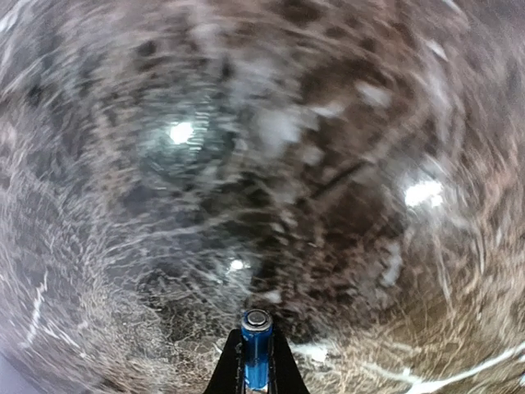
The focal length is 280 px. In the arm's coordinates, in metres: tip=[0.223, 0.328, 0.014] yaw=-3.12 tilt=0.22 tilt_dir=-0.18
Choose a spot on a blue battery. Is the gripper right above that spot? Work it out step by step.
Blue battery: pixel (256, 323)
Spot straight below the gripper: (255, 340)
Offset right in the picture ≈ 0.001 m
Offset up in the picture ≈ 0.015 m
Picture right, in the arm's axes = (cos(yaw), sin(yaw)) = (cos(-3.12), sin(-3.12)) = (-1.000, -0.022)
Picture up, in the arm's axes = (-sin(yaw), cos(yaw)) = (0.022, -1.000)
Move = offset right × picture right + offset up × picture up = 0.001 × (-1.000, -0.022) + 0.015 × (0.022, -1.000) = (-0.001, -0.015) m
Target = tip + move = (0.223, 0.328) + (-0.001, -0.015) = (0.222, 0.313) m
Distance to move = √((-0.001)² + (-0.015)²) = 0.015 m
Lined up (within 0.02 m)? 0.015 < 0.02, so yes
